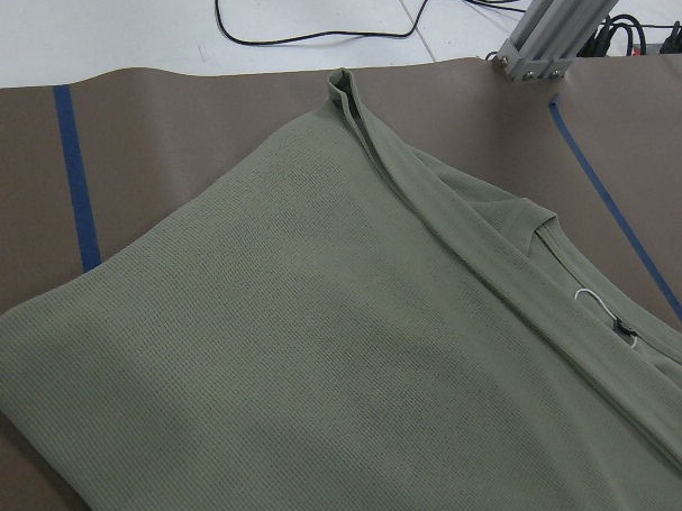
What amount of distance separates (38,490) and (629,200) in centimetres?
46.5

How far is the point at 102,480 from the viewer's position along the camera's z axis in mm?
248

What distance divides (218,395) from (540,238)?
0.866 feet

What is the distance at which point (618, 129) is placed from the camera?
19.31 inches

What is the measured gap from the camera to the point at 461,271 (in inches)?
14.34

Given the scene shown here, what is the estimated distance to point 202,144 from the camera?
1.176ft

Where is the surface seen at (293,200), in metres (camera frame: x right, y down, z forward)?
(-0.032, -0.037, 0.356)

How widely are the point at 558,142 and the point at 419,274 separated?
208 mm

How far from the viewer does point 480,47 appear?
26.74 inches

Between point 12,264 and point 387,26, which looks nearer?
point 12,264

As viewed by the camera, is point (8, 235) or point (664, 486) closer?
point (8, 235)

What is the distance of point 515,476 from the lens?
0.30m

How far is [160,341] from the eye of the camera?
0.29 metres

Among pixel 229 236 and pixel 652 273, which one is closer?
pixel 229 236

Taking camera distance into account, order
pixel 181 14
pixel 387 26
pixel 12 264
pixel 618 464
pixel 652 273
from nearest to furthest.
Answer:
pixel 12 264
pixel 618 464
pixel 652 273
pixel 181 14
pixel 387 26

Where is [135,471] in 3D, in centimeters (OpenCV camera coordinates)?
(-10.0, 10.5, 25.4)

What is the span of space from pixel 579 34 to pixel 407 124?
6.99 inches

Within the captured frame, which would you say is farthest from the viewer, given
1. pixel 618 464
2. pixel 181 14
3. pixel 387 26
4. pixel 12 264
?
pixel 387 26

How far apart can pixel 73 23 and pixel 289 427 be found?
469 millimetres

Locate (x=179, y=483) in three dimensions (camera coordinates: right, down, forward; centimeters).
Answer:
(-7.9, 11.2, 25.6)

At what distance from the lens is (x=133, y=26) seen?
1.771ft

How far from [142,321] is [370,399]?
0.14 m

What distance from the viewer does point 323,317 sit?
0.32 meters
